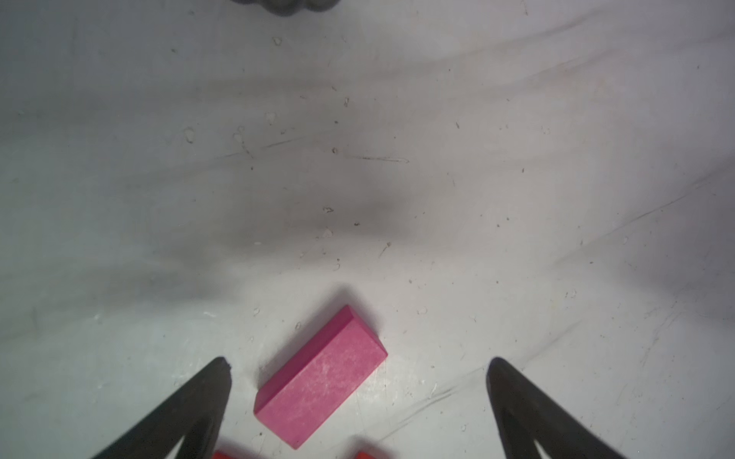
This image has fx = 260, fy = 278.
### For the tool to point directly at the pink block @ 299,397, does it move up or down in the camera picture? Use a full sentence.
Per the wrist feed, pointing the jaws at the pink block needs a move down.

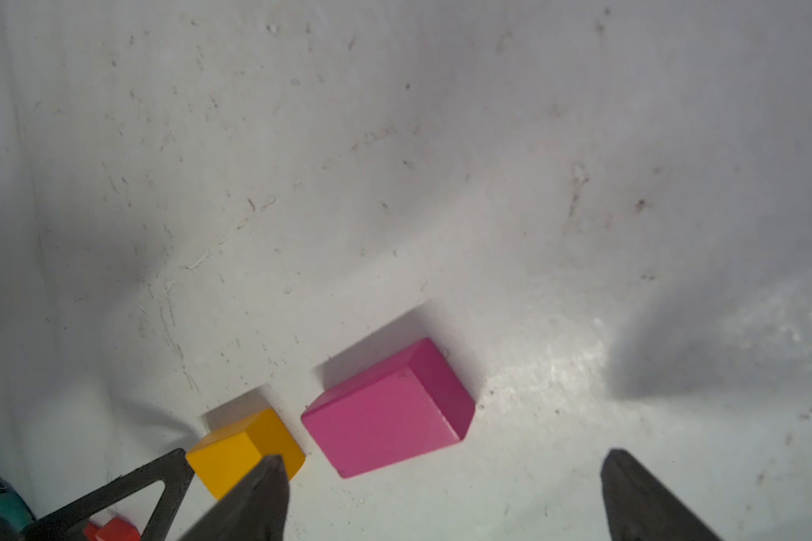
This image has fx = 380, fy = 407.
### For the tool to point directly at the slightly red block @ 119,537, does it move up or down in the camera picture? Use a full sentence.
Per the wrist feed, pointing the jaws at the slightly red block @ 119,537 needs a move down.

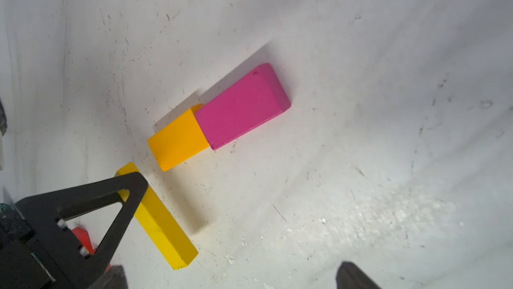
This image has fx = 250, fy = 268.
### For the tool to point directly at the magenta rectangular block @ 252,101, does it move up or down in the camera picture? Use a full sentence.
Per the wrist feed, pointing the jaws at the magenta rectangular block @ 252,101 needs a move up.

